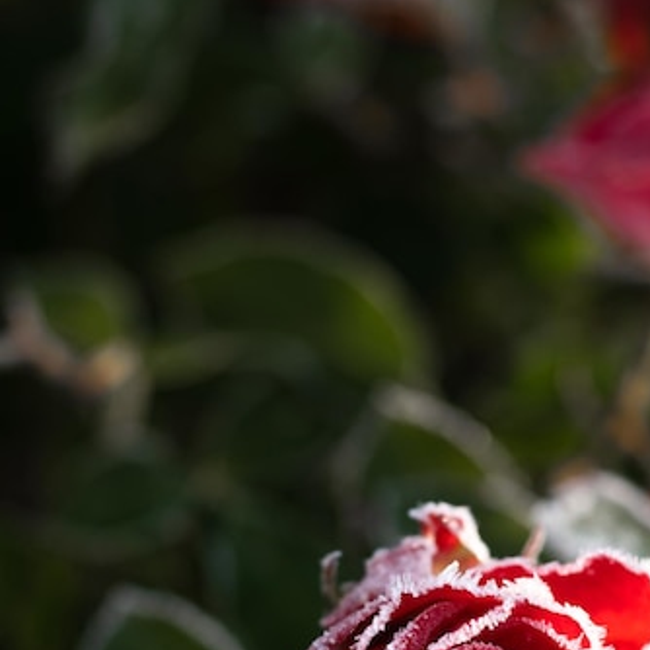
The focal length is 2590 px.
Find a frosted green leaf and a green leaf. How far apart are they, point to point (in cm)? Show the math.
Frosted green leaf: at (298, 296), depth: about 44.3 cm
Green leaf: at (143, 20), depth: about 43.9 cm
Difference in the image plane: about 5.3 cm
Depth difference = 44.3 - 43.9 = 0.4 cm
Total distance = sqrt(difference in the image plane^2 + depth difference^2) = sqrt(5.3^2 + 0.4^2) = 5.3 cm
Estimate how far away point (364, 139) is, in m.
0.49
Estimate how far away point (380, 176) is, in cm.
49.6
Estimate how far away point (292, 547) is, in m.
0.39
